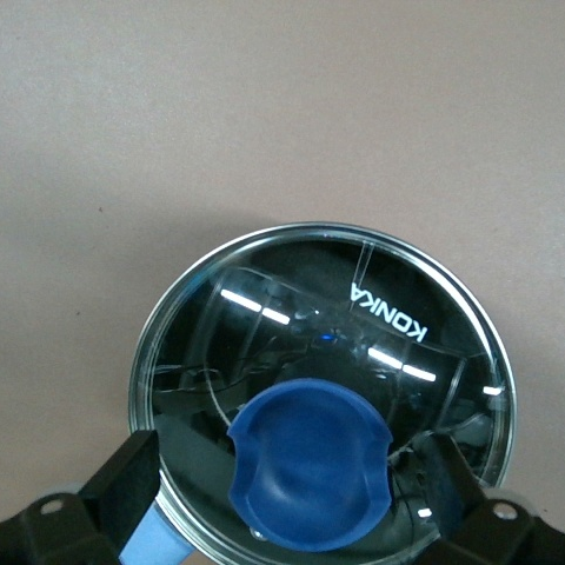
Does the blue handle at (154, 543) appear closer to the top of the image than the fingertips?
no
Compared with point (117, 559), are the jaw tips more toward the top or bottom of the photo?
top
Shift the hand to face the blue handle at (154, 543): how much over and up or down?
left by 71 millimeters, then down by 65 millimeters
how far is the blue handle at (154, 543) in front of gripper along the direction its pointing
48 millimeters
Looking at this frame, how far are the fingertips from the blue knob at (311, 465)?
8 millimeters
